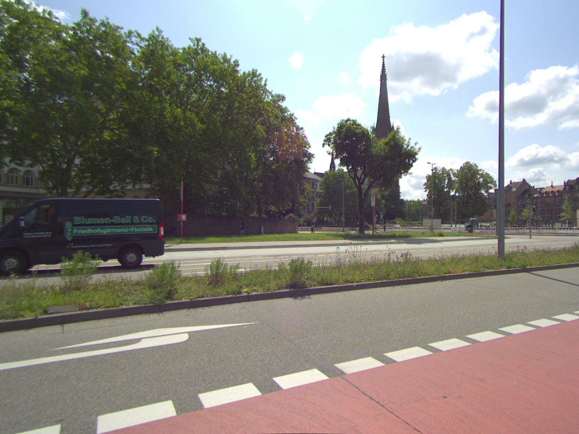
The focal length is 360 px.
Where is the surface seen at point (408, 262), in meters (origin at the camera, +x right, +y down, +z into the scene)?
(2.99, 1.09, 8.87)

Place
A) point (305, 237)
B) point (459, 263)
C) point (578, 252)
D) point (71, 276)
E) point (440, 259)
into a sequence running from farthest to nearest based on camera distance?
1. point (305, 237)
2. point (578, 252)
3. point (440, 259)
4. point (459, 263)
5. point (71, 276)

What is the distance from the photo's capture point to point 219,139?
1372 inches

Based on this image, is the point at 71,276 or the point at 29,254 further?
the point at 29,254

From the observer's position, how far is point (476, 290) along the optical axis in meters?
7.23

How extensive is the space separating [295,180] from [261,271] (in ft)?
147

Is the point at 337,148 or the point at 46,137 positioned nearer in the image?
the point at 46,137

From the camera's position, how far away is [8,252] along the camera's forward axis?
10.2 m

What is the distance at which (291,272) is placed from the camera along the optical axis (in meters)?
7.11

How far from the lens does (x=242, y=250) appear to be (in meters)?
18.3

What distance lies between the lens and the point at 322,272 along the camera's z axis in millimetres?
7913

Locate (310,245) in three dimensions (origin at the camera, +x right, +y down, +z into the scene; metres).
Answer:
(1.29, 1.65, 21.63)

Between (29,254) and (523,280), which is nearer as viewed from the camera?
(523,280)

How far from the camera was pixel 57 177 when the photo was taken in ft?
97.4

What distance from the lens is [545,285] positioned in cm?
793

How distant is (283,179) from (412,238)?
2171cm

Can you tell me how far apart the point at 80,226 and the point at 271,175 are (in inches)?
1295

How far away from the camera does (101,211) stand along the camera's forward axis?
11.2m

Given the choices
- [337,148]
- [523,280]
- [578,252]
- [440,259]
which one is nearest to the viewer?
[523,280]

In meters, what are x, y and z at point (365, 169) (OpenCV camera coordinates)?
(7.27, -4.41, 33.84)

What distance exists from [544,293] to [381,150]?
27.0 metres

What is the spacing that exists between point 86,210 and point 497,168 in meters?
13.3

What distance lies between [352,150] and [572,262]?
893 inches
